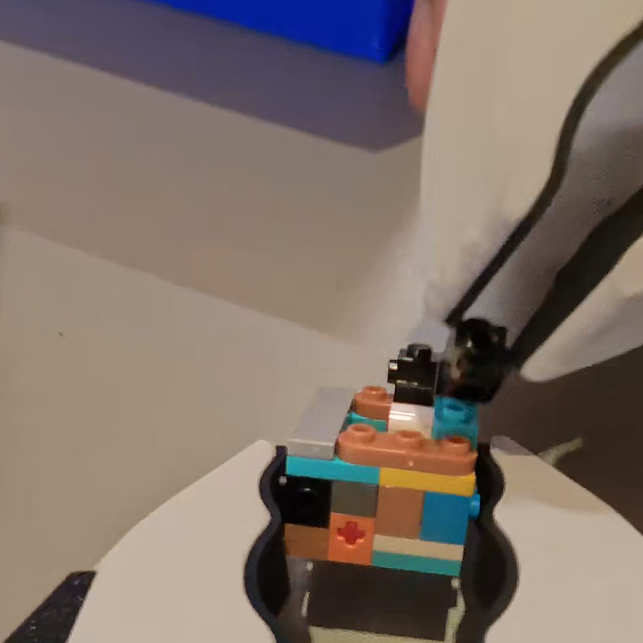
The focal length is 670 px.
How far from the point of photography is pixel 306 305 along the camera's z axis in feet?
0.616

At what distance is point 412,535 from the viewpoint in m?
0.110

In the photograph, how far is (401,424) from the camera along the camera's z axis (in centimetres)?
12.1

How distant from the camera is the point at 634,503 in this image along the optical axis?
148 mm

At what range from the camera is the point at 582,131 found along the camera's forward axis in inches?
8.30

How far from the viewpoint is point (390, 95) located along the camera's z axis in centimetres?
22.6
